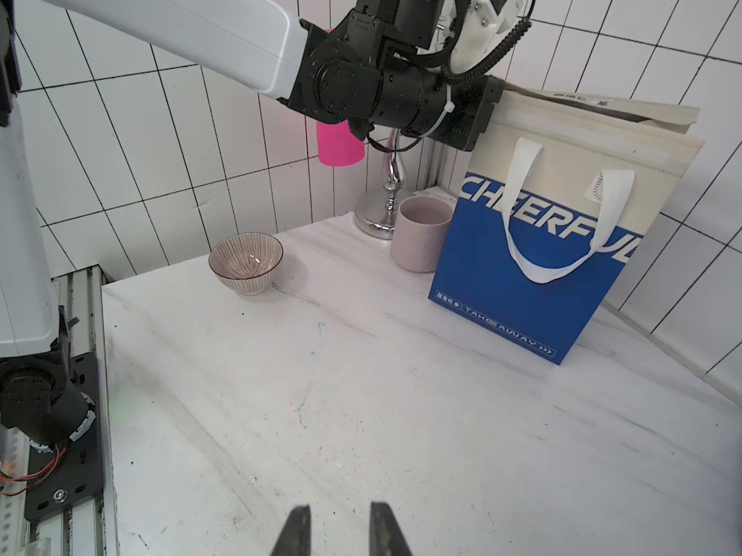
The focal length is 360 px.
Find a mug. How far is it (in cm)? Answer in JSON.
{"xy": [425, 213], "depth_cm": 62.9}
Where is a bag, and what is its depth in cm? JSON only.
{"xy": [577, 168], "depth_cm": 38.5}
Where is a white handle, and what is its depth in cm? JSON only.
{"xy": [620, 179], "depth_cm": 35.8}
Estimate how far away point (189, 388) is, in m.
0.48
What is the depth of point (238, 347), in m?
0.53
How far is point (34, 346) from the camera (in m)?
0.34
